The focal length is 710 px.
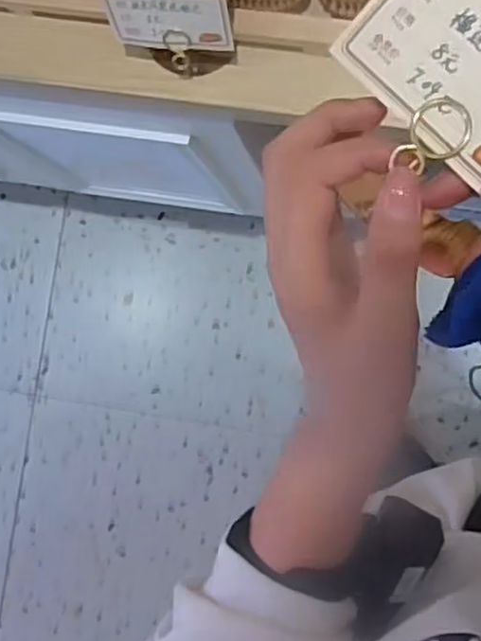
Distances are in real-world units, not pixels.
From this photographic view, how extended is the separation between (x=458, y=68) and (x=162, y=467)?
1201mm

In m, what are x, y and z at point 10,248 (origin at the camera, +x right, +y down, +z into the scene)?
(-0.448, -0.142, 1.434)

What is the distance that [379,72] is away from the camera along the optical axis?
0.248 metres

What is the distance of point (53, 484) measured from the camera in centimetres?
139.0

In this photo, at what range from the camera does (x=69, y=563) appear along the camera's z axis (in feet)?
4.512

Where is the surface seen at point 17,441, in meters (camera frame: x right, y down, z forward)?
(-0.427, 0.234, 1.407)

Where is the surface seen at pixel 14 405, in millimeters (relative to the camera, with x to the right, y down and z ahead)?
(-434, 165, 1413)

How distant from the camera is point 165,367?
1.374 m

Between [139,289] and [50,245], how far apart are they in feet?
0.665

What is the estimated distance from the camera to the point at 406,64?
24.5 centimetres

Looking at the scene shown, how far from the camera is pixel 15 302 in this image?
142.1 centimetres

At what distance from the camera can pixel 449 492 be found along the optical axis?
0.453 m

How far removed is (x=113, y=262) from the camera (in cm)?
139.2

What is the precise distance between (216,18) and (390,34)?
290 mm

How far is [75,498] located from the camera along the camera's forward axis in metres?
1.375
